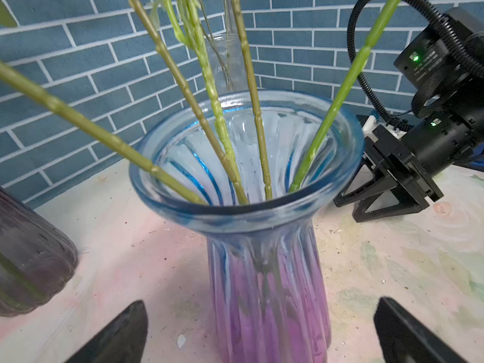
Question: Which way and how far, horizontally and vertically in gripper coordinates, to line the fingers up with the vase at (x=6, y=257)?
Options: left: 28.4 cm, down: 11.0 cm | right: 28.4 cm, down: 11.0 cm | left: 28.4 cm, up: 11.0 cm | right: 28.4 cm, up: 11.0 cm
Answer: left: 28.4 cm, down: 11.0 cm

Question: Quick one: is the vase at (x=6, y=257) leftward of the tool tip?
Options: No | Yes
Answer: Yes

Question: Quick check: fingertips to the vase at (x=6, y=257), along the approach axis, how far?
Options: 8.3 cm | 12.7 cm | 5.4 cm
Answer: 12.7 cm

